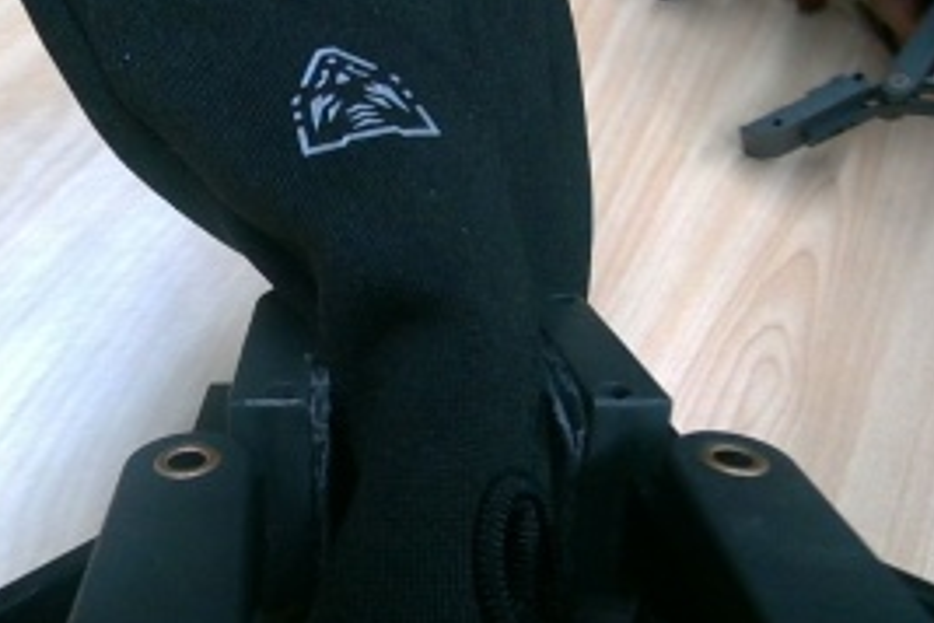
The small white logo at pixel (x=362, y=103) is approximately 1.5 centimeters in width.
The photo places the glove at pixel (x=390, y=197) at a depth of 9.1 centimeters.
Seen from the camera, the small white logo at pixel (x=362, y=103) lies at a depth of 9.4 centimeters.
